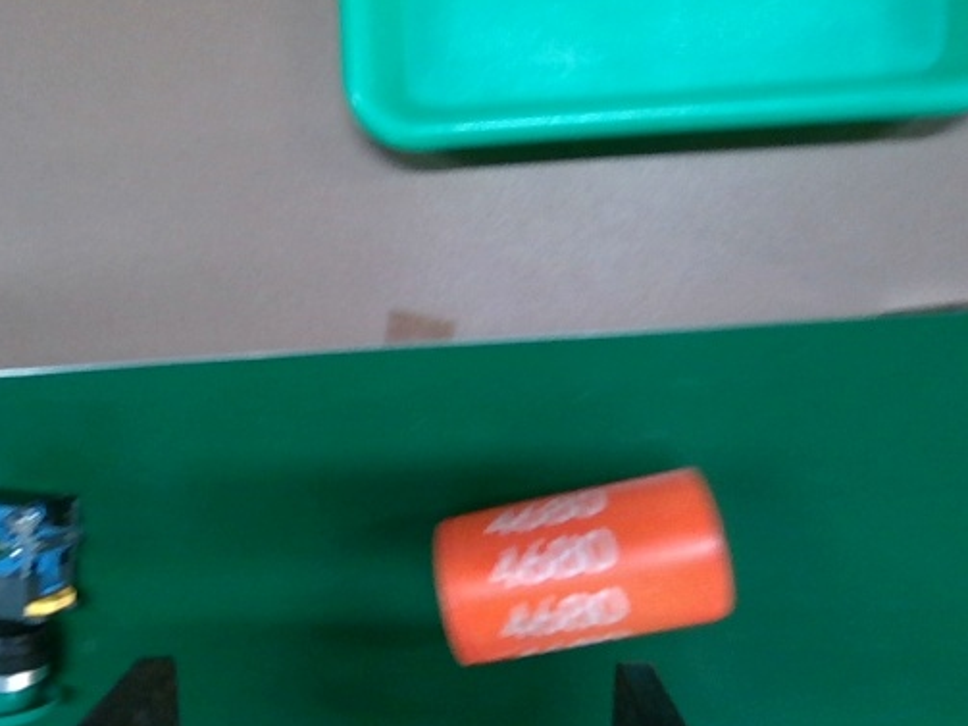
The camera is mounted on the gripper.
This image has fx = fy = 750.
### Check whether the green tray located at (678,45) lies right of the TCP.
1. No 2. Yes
2. Yes

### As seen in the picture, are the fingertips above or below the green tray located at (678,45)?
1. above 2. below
2. below

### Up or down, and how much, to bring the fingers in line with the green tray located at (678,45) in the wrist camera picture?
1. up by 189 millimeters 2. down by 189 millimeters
1. up by 189 millimeters

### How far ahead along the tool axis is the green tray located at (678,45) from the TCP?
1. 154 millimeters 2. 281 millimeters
1. 154 millimeters

